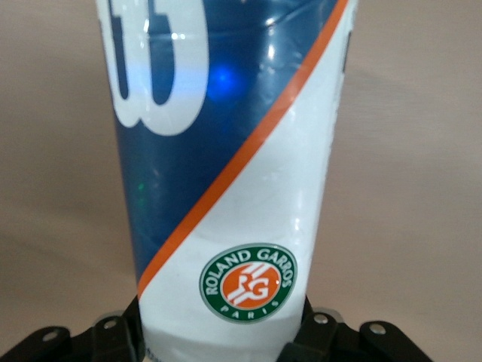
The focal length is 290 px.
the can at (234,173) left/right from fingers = 0.8 cm right
